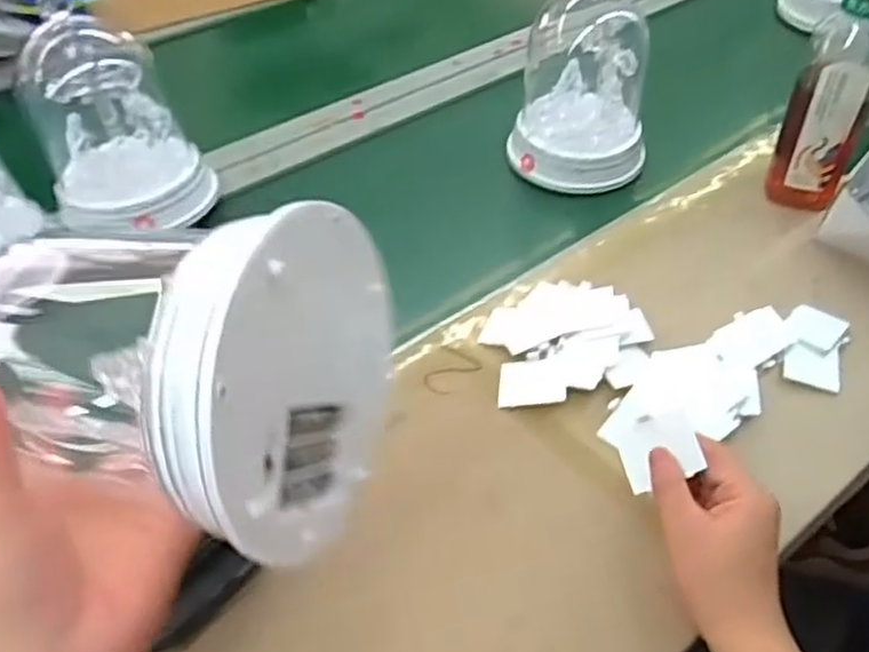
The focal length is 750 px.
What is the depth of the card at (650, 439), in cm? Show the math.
Opposite edges: (621, 462), (697, 436)
Real span ≈ 5.6 cm
Apparent span = √((697 - 621)² + (462 - 436)²) = 80 px
Depth = focal length · real span / apparent span = 750 · 5.6 / 80 = 52.5 cm
